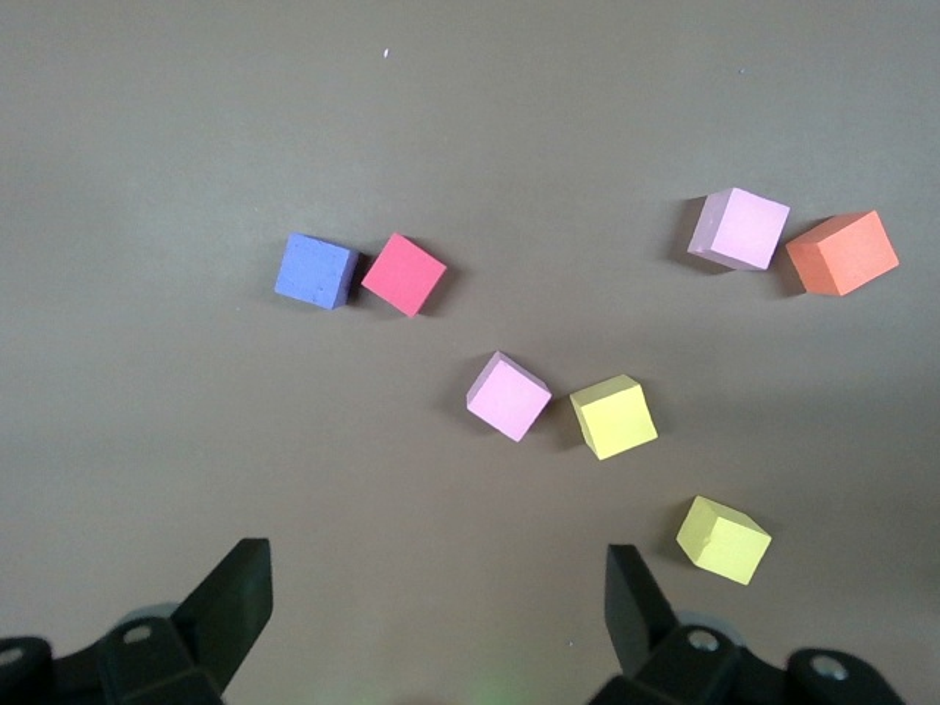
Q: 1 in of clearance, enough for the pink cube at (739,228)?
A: No
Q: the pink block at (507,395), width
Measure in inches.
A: 2.7
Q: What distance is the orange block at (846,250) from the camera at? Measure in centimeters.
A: 53.8
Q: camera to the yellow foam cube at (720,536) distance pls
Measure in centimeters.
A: 58.9
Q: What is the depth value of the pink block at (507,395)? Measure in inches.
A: 22.2
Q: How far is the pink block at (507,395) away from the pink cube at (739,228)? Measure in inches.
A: 10.8
